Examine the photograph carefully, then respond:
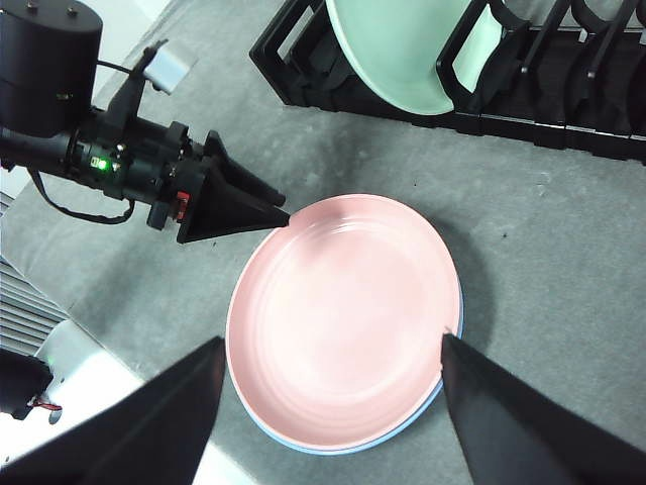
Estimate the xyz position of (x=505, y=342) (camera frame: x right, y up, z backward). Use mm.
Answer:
(121, -70, -318)

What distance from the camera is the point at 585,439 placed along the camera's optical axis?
0.240 feet

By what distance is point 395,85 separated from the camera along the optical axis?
0.379 m

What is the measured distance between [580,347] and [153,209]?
30.1 cm

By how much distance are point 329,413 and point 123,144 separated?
0.239 metres

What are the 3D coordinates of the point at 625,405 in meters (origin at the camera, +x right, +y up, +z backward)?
(0.174, -0.098, -0.270)

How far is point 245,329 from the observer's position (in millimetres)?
398

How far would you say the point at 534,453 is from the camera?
75 millimetres

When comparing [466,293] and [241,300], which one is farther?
[241,300]

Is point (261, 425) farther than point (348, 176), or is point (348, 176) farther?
point (348, 176)

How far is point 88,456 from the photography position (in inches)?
2.79

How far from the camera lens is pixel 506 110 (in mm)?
385

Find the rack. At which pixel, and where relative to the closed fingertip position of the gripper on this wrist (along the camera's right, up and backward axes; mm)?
(565, 121), offset (178, 121, -226)

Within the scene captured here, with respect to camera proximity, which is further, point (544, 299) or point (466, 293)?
point (466, 293)

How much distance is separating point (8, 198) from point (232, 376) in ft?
4.618

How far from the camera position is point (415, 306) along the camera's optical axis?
34.7 cm

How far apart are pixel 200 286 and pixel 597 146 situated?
382 mm

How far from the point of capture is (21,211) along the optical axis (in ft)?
2.436
